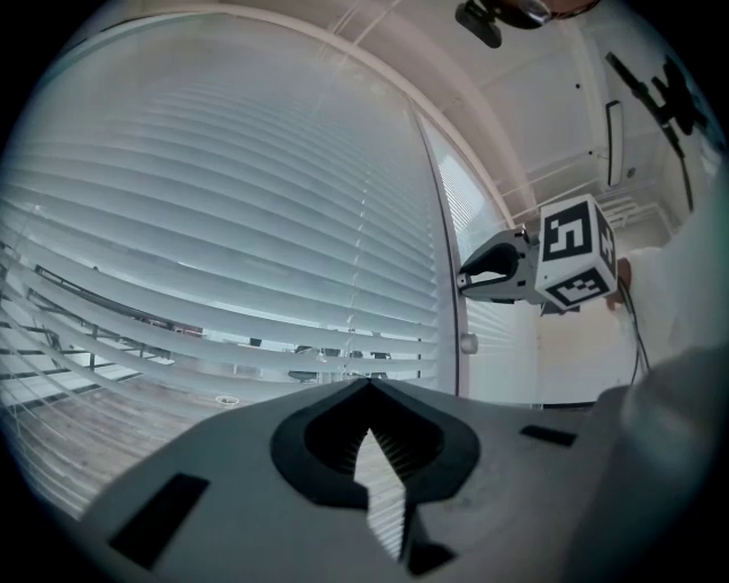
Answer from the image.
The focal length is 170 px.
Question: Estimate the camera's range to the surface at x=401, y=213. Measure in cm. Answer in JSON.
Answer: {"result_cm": 26.3}

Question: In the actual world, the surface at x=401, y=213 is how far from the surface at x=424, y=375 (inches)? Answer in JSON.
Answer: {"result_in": 9.7}

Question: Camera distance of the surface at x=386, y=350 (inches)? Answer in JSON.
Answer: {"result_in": 7.4}

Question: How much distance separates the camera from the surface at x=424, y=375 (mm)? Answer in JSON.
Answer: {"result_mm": 211}

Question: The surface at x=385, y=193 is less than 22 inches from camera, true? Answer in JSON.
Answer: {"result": true}

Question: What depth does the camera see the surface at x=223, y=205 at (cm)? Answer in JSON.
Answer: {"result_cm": 11.5}

